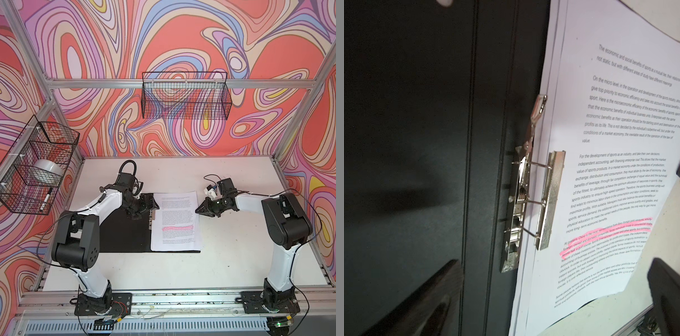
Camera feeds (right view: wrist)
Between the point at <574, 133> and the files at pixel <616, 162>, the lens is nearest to the point at <574, 133>.
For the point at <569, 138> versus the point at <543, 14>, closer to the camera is the point at <543, 14>.
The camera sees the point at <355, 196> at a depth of 11.1 centimetres.
